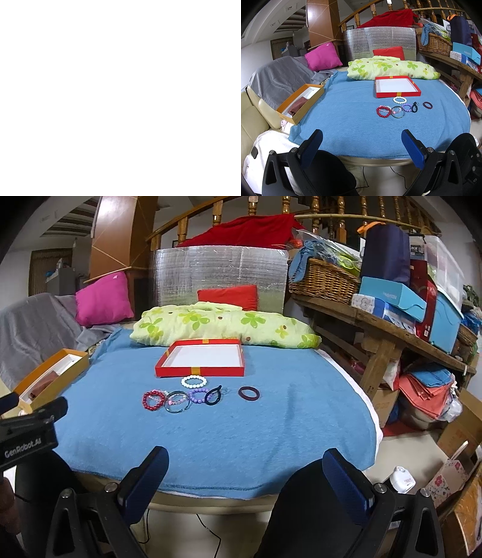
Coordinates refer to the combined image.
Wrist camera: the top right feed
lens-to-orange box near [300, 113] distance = 44.4 cm
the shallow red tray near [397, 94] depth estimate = 46.5 cm
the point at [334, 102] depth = 52.3 cm
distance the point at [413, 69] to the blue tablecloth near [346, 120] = 63.1 cm
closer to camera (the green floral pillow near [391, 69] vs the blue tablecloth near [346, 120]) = the blue tablecloth
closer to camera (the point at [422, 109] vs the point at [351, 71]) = the point at [422, 109]
